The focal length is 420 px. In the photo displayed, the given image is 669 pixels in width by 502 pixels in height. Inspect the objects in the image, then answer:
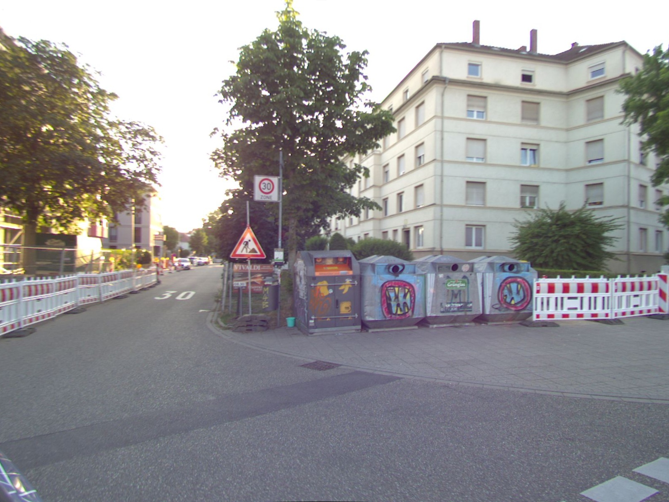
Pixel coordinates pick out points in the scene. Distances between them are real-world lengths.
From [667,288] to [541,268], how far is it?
21.9 feet

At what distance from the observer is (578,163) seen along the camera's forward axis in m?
30.8

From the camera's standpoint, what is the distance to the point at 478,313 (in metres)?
9.83

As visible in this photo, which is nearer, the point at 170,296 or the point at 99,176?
the point at 99,176

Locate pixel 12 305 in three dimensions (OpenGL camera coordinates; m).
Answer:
(-6.79, -1.12, -8.65)

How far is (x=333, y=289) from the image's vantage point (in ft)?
29.6

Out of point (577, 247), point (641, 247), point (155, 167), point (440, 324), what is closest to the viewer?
point (440, 324)

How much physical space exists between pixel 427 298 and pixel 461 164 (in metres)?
22.1

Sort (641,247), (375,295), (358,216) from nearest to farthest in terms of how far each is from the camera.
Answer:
1. (375,295)
2. (358,216)
3. (641,247)

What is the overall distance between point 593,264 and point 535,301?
373 inches

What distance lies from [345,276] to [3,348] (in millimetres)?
6682

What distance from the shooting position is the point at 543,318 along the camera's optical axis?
398 inches

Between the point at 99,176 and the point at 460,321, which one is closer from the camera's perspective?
the point at 460,321

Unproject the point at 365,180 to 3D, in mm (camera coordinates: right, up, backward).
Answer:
(921, 2070, -12591)

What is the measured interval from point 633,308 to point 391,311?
668 cm

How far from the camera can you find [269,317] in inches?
446

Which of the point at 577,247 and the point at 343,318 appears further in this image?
the point at 577,247

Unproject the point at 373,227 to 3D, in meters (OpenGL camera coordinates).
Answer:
(3.65, 2.17, -39.31)

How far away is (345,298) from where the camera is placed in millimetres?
9095

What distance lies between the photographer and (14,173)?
15296 mm

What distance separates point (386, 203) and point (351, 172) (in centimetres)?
2684

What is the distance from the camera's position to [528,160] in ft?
102

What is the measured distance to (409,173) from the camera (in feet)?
108
